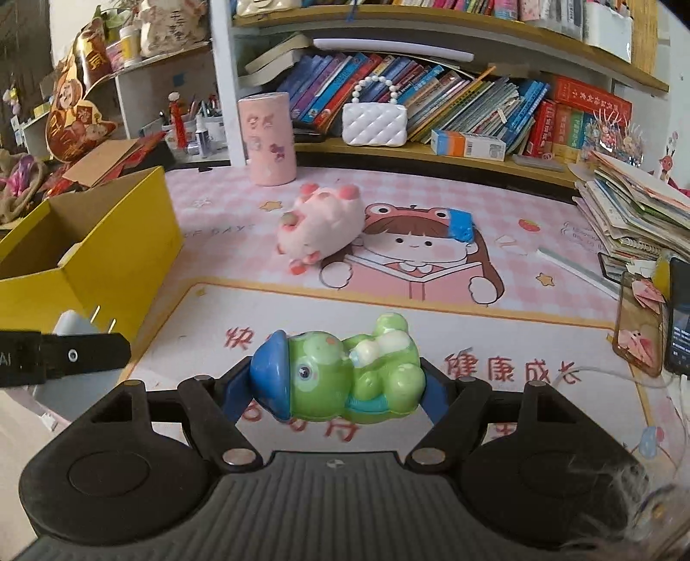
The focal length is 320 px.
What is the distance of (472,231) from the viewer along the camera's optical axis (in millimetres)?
421

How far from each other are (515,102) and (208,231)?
2.082 feet

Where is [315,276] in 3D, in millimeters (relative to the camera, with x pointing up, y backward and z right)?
(11, -356, -19)

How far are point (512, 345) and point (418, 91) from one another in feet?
1.736

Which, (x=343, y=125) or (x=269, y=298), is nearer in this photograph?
(x=269, y=298)

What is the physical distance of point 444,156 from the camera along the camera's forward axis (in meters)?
0.561

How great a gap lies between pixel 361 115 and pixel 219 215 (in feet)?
1.082

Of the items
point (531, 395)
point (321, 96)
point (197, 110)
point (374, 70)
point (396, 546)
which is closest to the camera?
point (396, 546)

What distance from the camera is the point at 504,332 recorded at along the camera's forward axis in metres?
0.280

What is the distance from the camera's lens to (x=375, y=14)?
42.7 centimetres

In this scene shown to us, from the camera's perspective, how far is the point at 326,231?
34.1 cm

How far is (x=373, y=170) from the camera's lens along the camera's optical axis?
61.9 cm

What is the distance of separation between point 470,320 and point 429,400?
211mm

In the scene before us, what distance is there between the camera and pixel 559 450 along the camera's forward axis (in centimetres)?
4.9

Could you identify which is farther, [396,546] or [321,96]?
[321,96]

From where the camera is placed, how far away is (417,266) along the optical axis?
0.364m

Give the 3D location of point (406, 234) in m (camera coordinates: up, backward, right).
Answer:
(0.069, -0.415, 0.098)

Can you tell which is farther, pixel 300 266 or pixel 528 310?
pixel 300 266

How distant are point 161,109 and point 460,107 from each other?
0.889 metres

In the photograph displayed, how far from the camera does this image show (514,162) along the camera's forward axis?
55.0 centimetres

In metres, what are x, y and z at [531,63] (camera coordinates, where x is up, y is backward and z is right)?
(0.510, -0.495, 0.454)

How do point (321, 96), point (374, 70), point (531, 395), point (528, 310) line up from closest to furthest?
point (531, 395), point (528, 310), point (374, 70), point (321, 96)

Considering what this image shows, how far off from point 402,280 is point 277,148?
0.336 meters
